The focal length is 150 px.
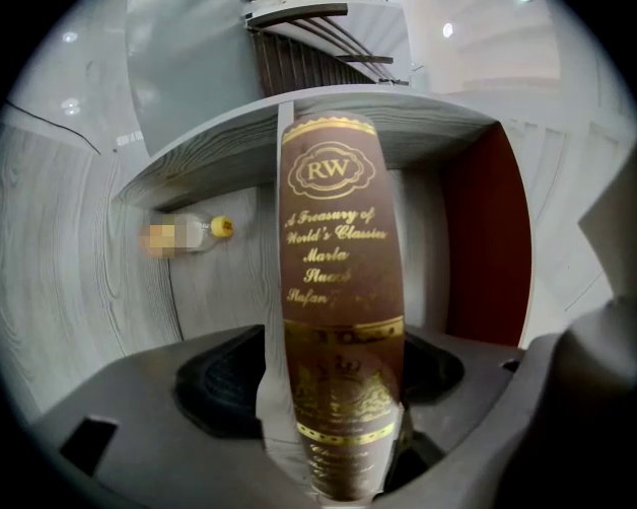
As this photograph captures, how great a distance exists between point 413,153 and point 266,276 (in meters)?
0.271

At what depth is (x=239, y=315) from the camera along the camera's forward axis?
0.242 metres

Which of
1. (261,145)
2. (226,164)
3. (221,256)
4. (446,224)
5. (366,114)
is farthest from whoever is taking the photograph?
(221,256)

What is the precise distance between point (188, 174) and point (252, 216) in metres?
0.111

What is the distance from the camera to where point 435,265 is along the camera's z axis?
19.8 cm

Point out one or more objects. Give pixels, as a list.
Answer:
- brown gilt-lettered book (341,289)

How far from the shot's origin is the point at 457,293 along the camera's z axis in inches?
6.99

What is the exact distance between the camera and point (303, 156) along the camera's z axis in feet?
0.230

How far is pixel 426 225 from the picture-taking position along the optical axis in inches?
7.77

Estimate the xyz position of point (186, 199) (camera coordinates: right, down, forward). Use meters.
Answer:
(-0.239, -0.099, 0.217)

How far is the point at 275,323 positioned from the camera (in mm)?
234

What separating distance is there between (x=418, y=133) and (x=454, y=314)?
0.253 metres

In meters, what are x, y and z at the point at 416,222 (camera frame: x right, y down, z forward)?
(0.143, -0.047, 0.199)

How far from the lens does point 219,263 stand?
242 millimetres

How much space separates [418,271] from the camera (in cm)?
20.2

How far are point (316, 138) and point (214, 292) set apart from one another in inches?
11.46

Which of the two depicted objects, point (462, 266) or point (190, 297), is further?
point (190, 297)

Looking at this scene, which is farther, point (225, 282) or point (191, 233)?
point (225, 282)
